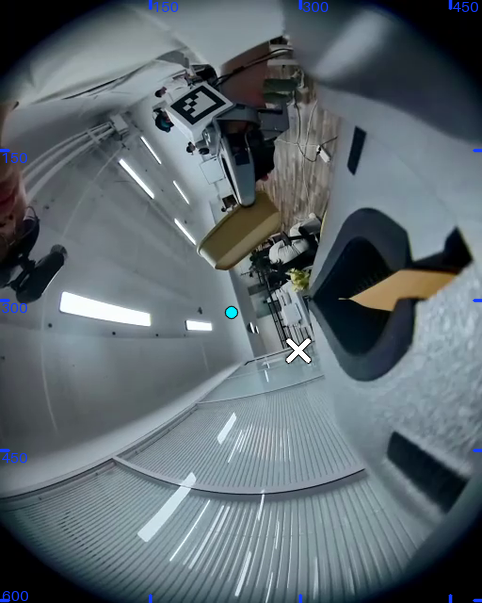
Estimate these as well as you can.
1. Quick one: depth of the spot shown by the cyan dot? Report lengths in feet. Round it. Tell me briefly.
The depth is 17 ft.
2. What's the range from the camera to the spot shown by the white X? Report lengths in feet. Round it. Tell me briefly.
It's 12 ft away.
